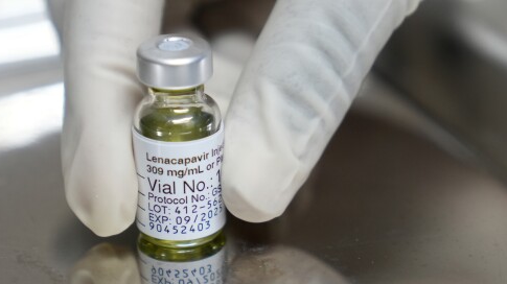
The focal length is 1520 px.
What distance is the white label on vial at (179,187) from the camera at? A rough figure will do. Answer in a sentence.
The white label on vial at (179,187) appears at a camera distance of 27 cm.
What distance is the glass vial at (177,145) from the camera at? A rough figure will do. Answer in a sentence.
The glass vial at (177,145) appears at a camera distance of 27 cm.
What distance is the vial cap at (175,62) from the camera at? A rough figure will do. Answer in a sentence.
The vial cap at (175,62) appears at a camera distance of 26 cm.
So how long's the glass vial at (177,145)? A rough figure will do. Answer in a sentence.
In real life, the glass vial at (177,145) is about 4 cm long.
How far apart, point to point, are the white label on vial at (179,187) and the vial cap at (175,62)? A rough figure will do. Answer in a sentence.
From the white label on vial at (179,187) to the vial cap at (175,62) it is 2 cm.
